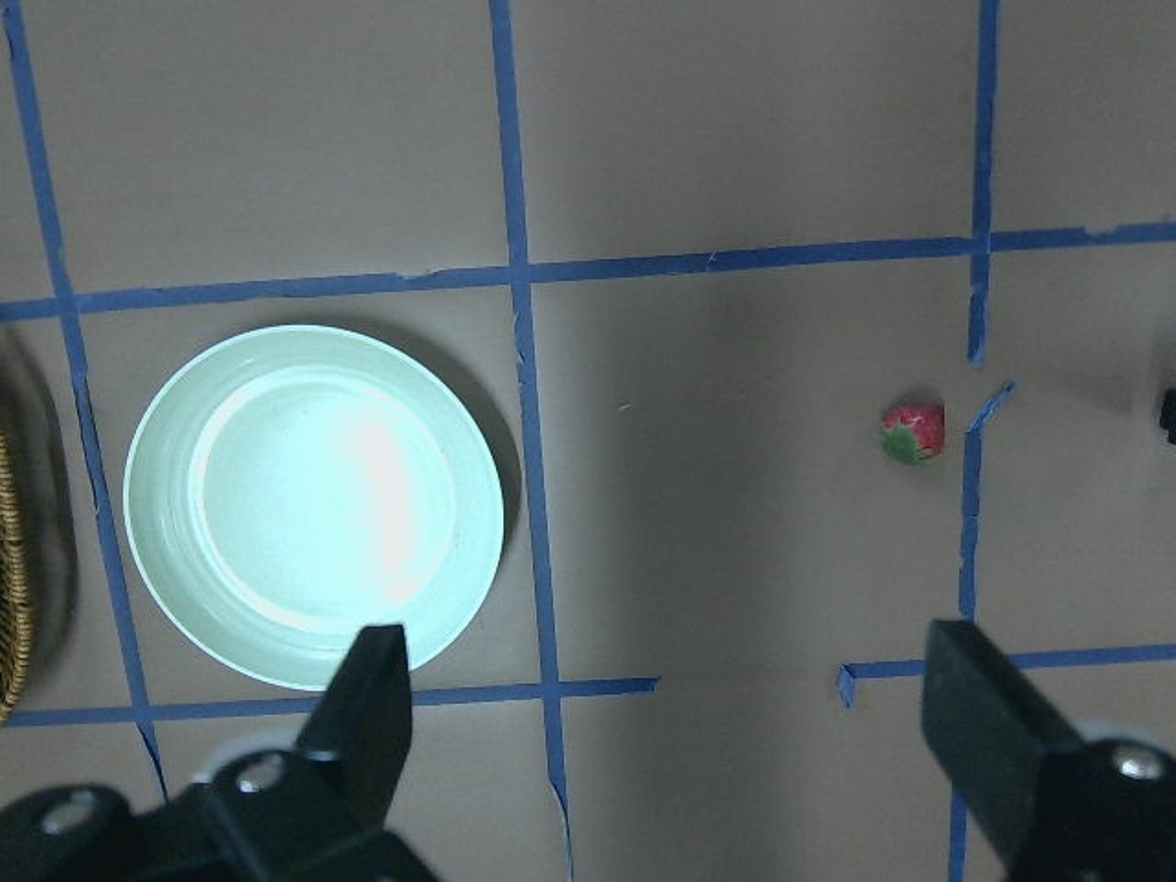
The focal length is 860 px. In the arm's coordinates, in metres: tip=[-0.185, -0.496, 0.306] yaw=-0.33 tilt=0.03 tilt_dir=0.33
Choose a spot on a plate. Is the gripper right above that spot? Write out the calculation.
Plate: pixel (313, 491)
Spot straight below the gripper: (624, 402)
Offset right in the picture ≈ -0.169 m
Offset up in the picture ≈ -0.045 m
Picture right, in the arm's axes = (cos(yaw), sin(yaw)) = (cos(-0.33), sin(-0.33)) = (0.946, -0.324)
Picture up, in the arm's axes = (-sin(yaw), cos(yaw)) = (0.324, 0.946)
Move = offset right × picture right + offset up × picture up = -0.169 × (0.946, -0.324) + (-0.045) × (0.324, 0.946) = (-0.174, 0.012) m
Target = tip + move = (-0.185, -0.496) + (-0.174, 0.012) = (-0.359, -0.484) m
Distance to move = √((-0.174)² + 0.012²) = 0.174 m
Lined up (within 0.02 m)? 0.174 ≥ 0.02, so no
